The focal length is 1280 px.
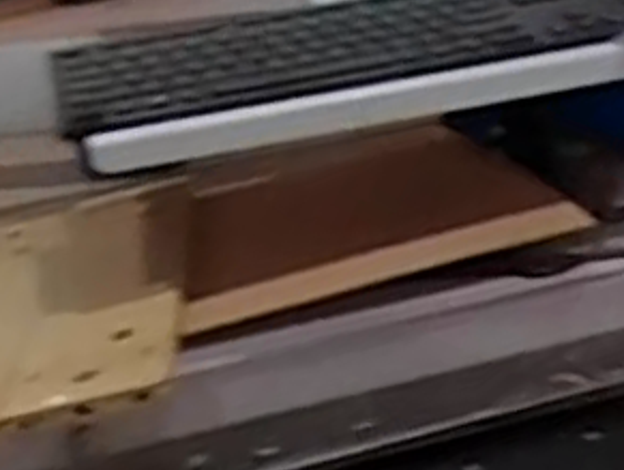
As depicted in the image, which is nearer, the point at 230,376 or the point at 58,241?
the point at 230,376

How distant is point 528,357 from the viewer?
2.671 feet

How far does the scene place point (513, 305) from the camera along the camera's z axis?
2.623 feet

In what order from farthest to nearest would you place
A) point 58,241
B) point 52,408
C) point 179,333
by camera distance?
point 58,241 > point 179,333 > point 52,408

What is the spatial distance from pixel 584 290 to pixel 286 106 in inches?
9.01

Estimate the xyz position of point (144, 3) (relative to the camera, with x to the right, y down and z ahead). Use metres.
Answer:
(-0.319, -0.442, 2.449)

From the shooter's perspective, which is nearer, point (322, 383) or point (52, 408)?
point (52, 408)

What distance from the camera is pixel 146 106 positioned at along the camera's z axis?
2.387ft

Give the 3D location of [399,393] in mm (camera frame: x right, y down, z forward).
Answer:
(55, 99, 801)

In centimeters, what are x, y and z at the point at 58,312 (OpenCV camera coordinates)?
(-15.2, 4.6, 77.6)

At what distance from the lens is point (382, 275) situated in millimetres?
764

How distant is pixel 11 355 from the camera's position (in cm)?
72.7

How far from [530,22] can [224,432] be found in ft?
1.010

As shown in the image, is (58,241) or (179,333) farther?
(58,241)

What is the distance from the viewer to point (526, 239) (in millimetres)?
773

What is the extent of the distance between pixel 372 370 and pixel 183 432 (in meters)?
0.122

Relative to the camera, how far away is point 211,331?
0.742 meters

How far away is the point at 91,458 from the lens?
2.455ft

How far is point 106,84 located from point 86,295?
0.131 meters

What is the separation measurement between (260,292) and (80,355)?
4.33 inches

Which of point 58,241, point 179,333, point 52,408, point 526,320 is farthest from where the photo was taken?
point 58,241

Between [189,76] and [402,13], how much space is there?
0.139 m

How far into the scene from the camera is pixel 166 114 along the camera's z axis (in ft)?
2.374
